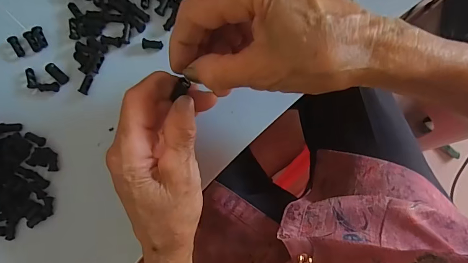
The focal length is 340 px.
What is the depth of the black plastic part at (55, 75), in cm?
28.1
